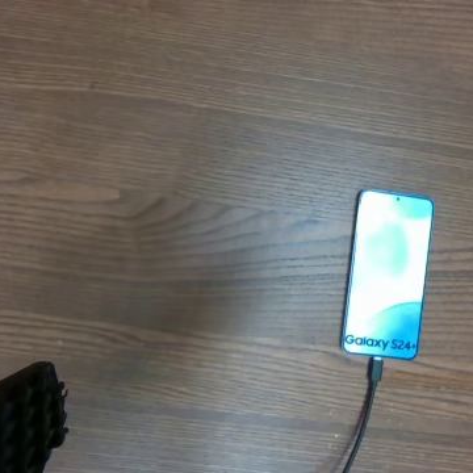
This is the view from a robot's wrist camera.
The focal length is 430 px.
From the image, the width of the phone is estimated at 75 mm.
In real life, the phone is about 156 mm long.
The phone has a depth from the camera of 412 mm.
